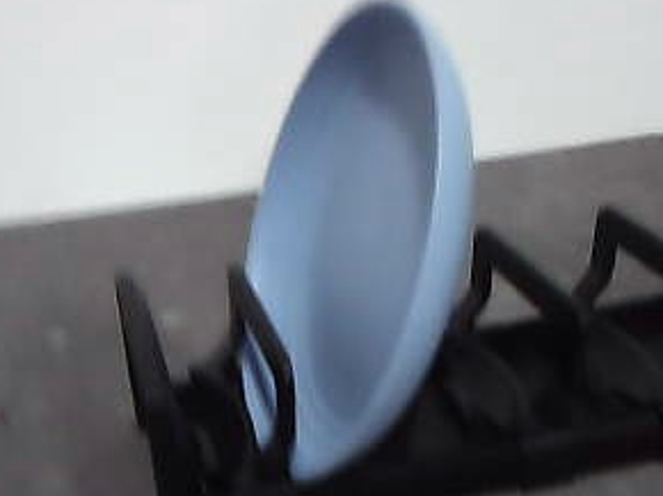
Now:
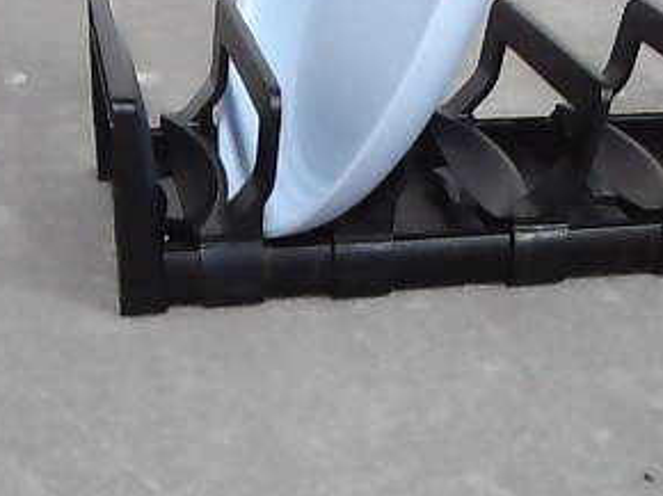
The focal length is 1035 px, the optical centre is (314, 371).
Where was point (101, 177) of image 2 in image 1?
[141, 432]
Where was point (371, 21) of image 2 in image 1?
[365, 273]
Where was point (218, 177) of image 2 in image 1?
[245, 427]
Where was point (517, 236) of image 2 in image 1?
[525, 448]
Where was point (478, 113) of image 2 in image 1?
[479, 322]
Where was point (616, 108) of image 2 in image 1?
[604, 301]
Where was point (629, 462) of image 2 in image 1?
out of view
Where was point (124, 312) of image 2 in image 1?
out of view
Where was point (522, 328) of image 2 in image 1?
out of view
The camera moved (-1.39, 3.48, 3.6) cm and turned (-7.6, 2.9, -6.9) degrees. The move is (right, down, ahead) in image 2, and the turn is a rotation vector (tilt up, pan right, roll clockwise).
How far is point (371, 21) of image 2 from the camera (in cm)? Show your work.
Same point in image 1: (365, 273)
Lens distortion: small
Corrected for the turn = (365, 273) rotated by (7.6, -2.9, 6.9) degrees = (333, 136)
Parallax in y = 136 - 21 = 115 px
Pixels from centre = 136 - 371 = -235 px
Depth = (focal length × move down - pixels from centre × move ahead) / parallax = (1035 × 3.48 - (-235) × 3.6) / 115 = (3601.8 - (-846)) / 115 = 4447.8 / 115 = 38.7 cm
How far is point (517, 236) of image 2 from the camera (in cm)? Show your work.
Same point in image 1: (525, 448)
Lens distortion: small
Corrected for the turn = (525, 448) rotated by (7.6, -2.9, 6.9) degrees = (468, 332)
Parallax in y = 332 - 236 = 96 px
Pixels from centre = 332 - 371 = -39 px
Depth = (focal length × move down - pixels from centre × move ahead) / parallax = (1035 × 3.48 - (-39) × 3.6) / 96 = (3601.8 - (-140.4)) / 96 = 3742.2 / 96 = 39.0 cm
